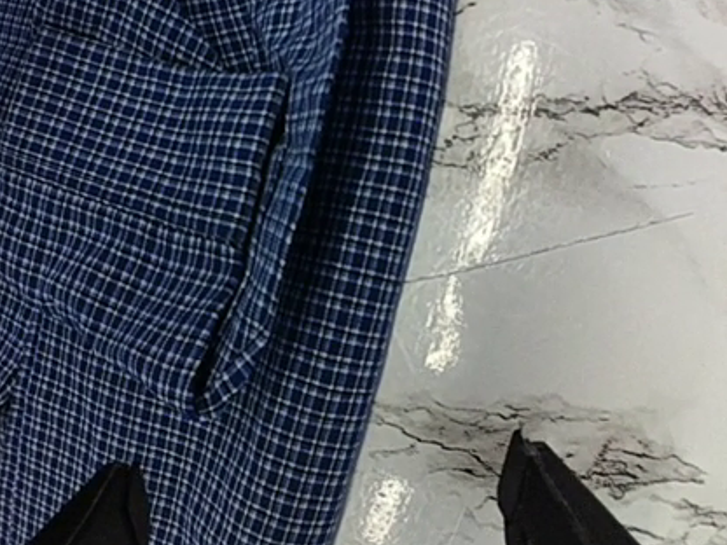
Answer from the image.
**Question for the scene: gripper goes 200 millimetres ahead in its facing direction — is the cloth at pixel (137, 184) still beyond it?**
Nope.

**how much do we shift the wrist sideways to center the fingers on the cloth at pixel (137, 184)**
Left by 53 millimetres.

